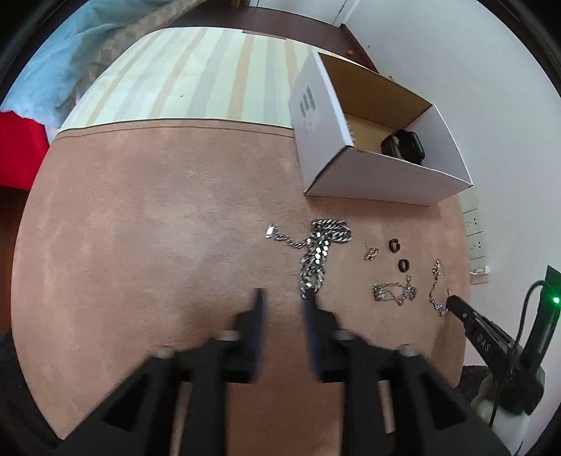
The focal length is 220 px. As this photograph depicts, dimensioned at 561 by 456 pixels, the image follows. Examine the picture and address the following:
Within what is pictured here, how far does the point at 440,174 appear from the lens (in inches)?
5.49

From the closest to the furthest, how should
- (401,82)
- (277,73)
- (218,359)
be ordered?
(218,359)
(277,73)
(401,82)

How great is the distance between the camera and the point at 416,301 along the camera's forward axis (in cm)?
18.5

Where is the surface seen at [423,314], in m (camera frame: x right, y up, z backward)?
(0.152, -0.082, -0.185)

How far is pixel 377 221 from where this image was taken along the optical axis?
192 mm

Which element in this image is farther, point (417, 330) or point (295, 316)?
point (417, 330)

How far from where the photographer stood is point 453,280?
0.701ft

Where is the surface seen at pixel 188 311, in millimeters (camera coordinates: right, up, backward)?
(-63, -50, -130)

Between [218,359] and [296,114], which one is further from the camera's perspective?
[296,114]

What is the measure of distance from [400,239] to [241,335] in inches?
7.28

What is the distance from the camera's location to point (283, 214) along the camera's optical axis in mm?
166

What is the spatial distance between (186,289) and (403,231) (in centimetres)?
20.8

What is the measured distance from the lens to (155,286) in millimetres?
127

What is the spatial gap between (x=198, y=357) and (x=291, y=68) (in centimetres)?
31.5

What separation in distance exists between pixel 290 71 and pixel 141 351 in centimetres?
33.5

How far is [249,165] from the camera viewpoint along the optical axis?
0.554ft

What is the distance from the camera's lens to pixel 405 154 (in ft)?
0.736

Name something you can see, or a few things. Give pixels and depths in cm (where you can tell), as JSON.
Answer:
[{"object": "striped cloth", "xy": [196, 77], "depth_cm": 17.9}, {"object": "black watch", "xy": [403, 145], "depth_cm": 22.1}, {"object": "small gold charm", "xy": [370, 252], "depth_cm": 17.9}, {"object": "thin silver bracelet", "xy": [394, 292]}, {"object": "white cardboard box", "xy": [379, 179], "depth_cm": 15.0}, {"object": "thick silver chain", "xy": [317, 250]}]
